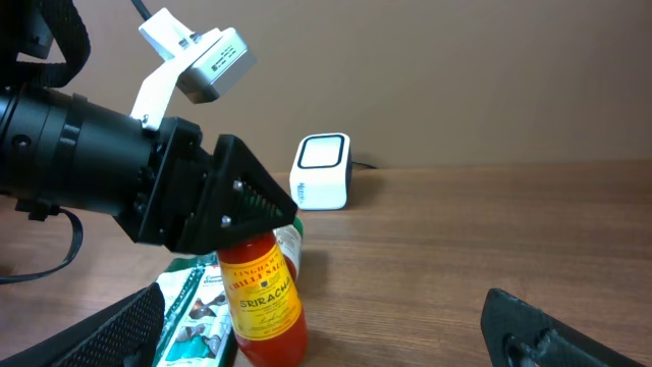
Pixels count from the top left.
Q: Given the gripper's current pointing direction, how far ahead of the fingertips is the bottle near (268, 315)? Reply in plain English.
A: 106 millimeters or so.
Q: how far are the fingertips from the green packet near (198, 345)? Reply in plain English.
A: Around 260 millimeters to the green packet near (198, 345).
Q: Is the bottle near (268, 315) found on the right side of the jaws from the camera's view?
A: no
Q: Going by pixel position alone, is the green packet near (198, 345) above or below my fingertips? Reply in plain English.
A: In the picture, the green packet near (198, 345) is below the fingertips.
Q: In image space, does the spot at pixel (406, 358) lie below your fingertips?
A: Yes.
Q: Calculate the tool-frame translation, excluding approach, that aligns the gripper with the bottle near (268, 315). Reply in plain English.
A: You'd move 40 millimeters left and 116 millimeters down.
